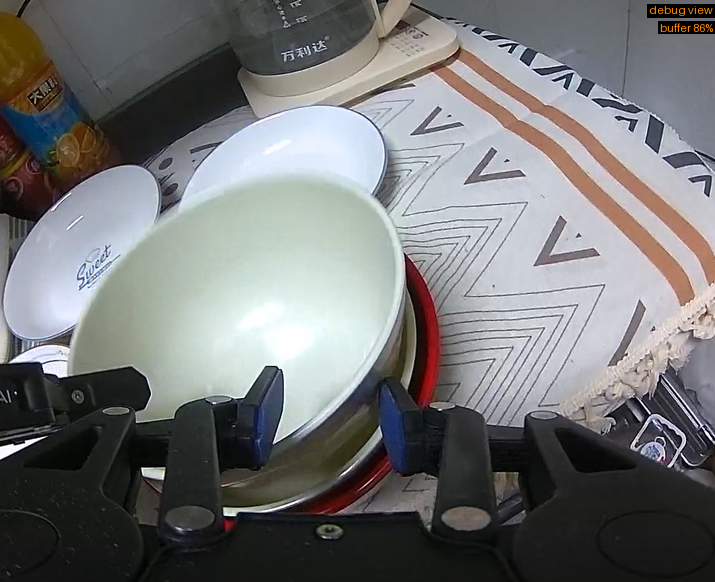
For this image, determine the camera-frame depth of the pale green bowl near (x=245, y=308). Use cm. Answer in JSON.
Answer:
{"estimate_cm": 21.9}
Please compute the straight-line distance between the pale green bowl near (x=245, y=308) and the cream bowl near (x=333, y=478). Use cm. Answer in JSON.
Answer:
{"estimate_cm": 10.3}
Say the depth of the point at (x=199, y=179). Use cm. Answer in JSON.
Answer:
{"estimate_cm": 37.8}
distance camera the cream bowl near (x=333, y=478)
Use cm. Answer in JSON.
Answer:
{"estimate_cm": 14.3}
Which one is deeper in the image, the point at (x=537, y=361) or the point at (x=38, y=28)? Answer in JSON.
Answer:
{"estimate": "point at (x=38, y=28)"}
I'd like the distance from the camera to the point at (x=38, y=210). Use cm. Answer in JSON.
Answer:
{"estimate_cm": 45.8}
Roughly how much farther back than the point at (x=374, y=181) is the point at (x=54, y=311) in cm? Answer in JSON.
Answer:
{"estimate_cm": 5.8}
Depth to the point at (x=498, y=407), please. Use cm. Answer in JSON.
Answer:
{"estimate_cm": 24.9}
